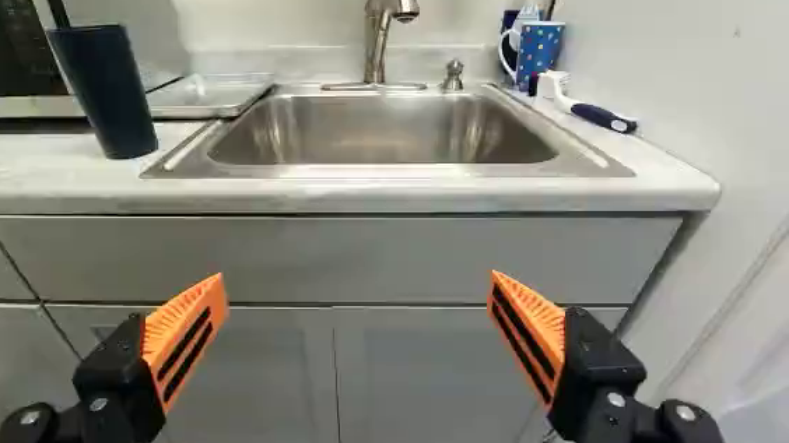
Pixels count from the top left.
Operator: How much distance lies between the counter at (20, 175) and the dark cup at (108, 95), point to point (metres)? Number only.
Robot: 0.169
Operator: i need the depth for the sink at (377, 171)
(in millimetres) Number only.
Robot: 436
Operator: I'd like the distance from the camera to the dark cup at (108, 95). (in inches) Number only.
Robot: 17.2
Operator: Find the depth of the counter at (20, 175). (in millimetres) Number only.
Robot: 450
